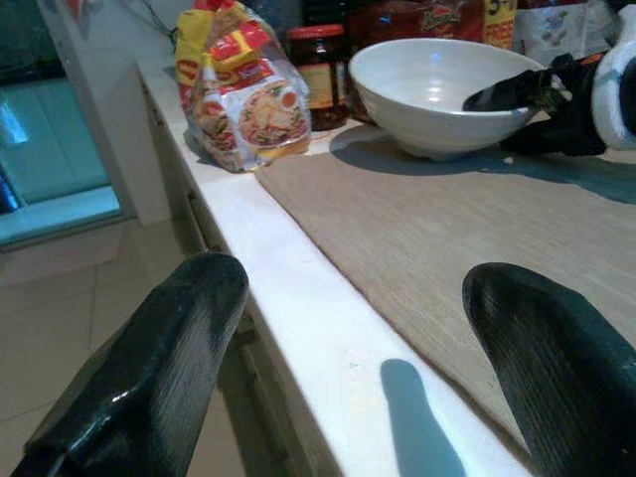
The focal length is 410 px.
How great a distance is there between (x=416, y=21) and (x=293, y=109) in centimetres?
15.5

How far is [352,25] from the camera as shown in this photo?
0.424 meters

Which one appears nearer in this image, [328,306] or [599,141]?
[328,306]

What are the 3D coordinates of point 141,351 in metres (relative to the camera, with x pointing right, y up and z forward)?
(-0.027, -0.017, 0.061)

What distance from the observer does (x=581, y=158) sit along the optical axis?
1.031 feet

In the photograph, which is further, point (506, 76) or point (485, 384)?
point (506, 76)

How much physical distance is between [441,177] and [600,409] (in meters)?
0.270

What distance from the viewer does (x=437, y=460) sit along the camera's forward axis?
0.426 feet

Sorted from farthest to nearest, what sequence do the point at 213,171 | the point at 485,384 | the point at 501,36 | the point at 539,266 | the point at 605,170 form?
the point at 501,36 → the point at 213,171 → the point at 605,170 → the point at 539,266 → the point at 485,384

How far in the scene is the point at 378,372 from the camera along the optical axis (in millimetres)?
163

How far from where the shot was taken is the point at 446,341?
0.171m

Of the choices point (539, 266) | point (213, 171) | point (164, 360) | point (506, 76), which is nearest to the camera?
point (164, 360)

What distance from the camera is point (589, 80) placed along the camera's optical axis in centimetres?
24.2

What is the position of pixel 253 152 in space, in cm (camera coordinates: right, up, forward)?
(-6.0, 7.9, 36.6)

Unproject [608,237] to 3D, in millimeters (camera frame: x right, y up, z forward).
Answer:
(161, 1, 222)

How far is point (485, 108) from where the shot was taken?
30.6 centimetres

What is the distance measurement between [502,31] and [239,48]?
0.295 m

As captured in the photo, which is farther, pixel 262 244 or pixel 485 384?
pixel 262 244

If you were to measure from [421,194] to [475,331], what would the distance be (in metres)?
0.206

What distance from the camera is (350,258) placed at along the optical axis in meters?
0.234

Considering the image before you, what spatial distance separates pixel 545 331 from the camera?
70 mm

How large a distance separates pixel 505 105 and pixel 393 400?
0.766ft

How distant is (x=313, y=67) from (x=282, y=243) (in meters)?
0.251
